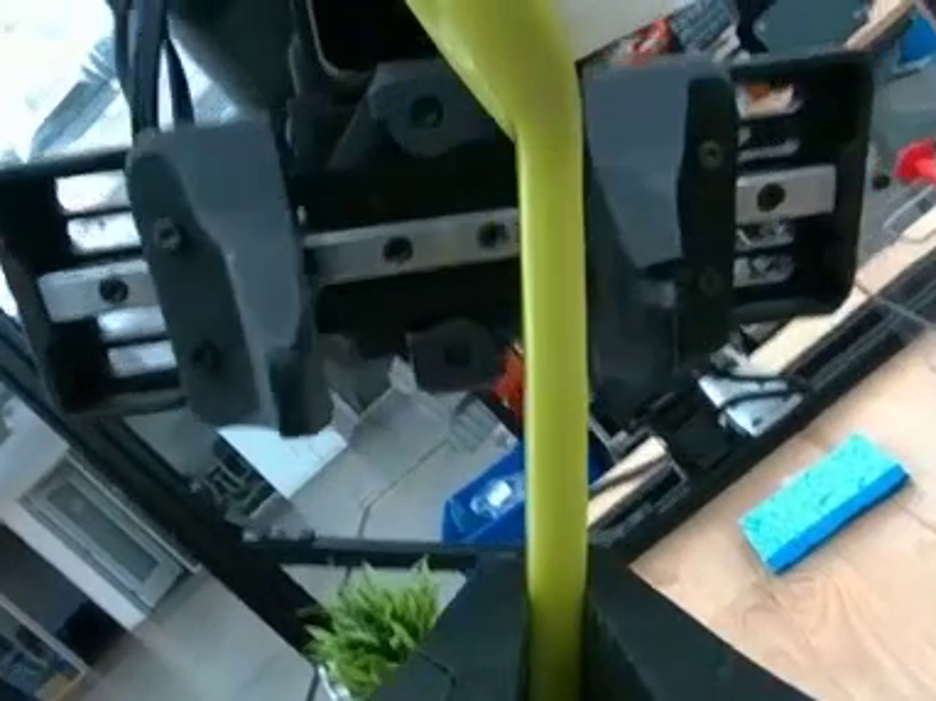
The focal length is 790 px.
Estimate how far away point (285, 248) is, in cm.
13.4
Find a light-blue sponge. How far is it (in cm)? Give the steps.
Location: (856, 476)
Edge pixels: (756, 547), (885, 454)
Apparent span = √((885 − 756)² + (547 − 454)²) = 159 px
Real span ≈ 10.2 cm
Depth = focal length × real span ÷ apparent span = 790 × 10.2 ÷ 159 = 50.7 cm
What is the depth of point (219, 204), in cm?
14.1
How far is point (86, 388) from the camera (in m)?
0.18
